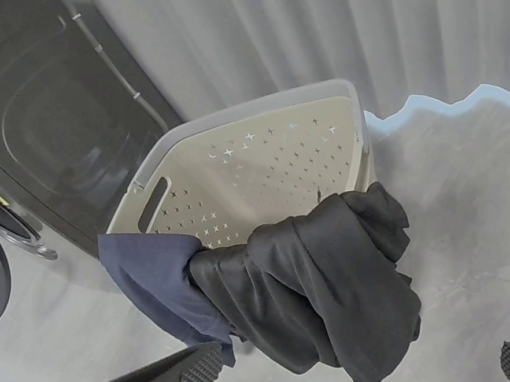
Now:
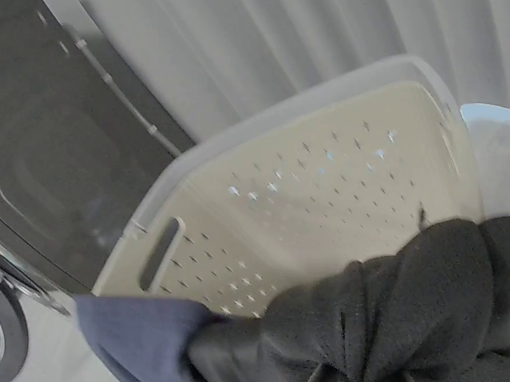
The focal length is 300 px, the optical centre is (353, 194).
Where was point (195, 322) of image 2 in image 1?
[192, 249]
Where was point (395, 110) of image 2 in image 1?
[334, 113]
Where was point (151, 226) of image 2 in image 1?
[147, 184]
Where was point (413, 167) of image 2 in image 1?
[347, 153]
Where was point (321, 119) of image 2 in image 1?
[281, 113]
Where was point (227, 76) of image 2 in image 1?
[206, 52]
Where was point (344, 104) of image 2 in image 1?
[299, 106]
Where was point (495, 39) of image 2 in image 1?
[440, 45]
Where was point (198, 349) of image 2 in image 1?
[195, 265]
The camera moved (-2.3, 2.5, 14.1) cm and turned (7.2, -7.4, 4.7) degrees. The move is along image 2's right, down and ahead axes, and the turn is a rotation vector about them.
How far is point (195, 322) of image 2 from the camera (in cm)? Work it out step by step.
Match in image 1: (192, 249)
Lens distortion: too large to triangulate
Estimated depth ≈ 19.3 cm
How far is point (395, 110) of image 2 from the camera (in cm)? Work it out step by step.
Match in image 1: (334, 113)
Lens distortion: small
With the camera's turn undone = (334, 113) rotated by (-7.2, 7.4, -4.7) degrees = (368, 153)
Parallax in y = 153 − 110 = 43 px
Pixels from centre = 153 − 194 = -41 px
Depth = (focal length × move down − pixels from centre × move ahead) / parallax = (300 × 2.5 − (-41) × 14.1) / 43 = (750 − (-578.1)) / 43 = 1328.1 / 43 = 30.9 cm
